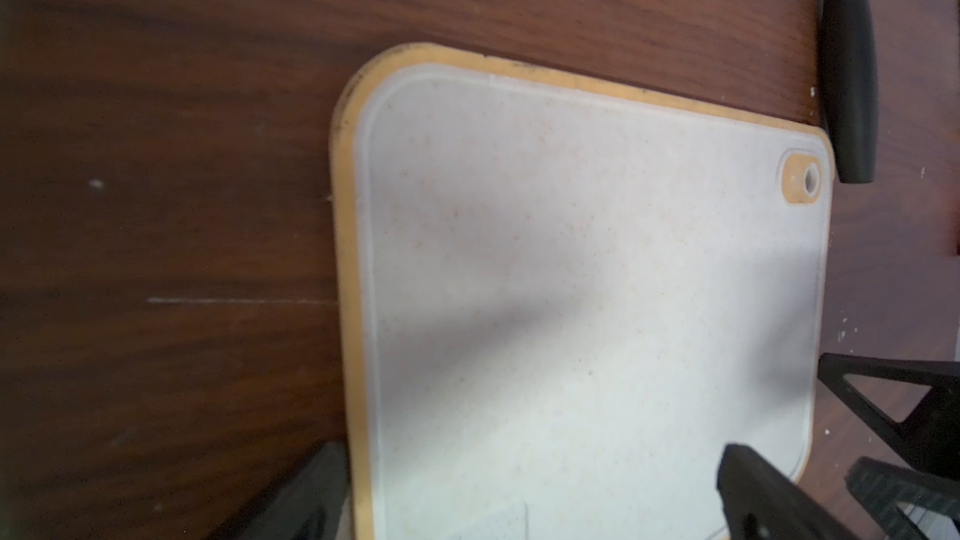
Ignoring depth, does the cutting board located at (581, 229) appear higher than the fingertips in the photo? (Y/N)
Y
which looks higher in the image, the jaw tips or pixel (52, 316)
pixel (52, 316)
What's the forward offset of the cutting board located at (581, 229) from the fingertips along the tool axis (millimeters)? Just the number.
51
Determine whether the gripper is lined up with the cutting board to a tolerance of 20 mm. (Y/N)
N
